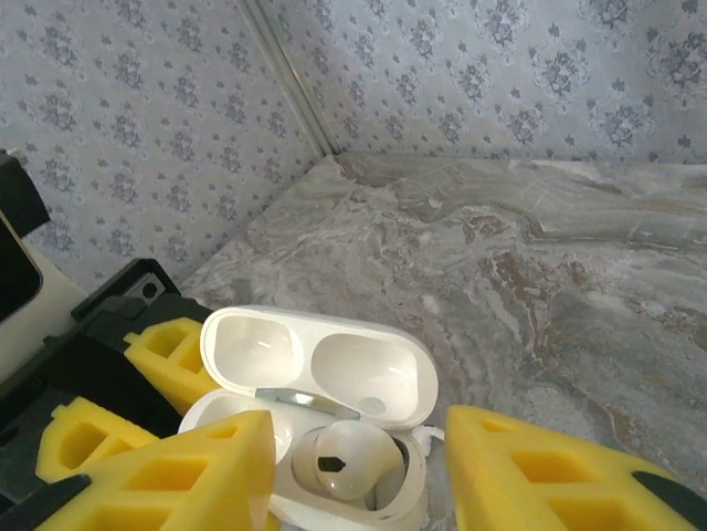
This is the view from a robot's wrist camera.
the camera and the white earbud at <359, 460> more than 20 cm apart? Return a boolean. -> False
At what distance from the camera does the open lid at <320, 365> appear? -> 9.8 cm
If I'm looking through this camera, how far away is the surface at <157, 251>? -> 72.7 cm
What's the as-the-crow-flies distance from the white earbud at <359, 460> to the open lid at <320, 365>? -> 2.2 cm
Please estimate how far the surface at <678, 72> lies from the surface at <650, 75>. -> 2.3 cm
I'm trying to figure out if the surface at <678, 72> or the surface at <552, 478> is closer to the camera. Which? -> The surface at <552, 478>
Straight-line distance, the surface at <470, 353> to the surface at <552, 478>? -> 31.4 cm
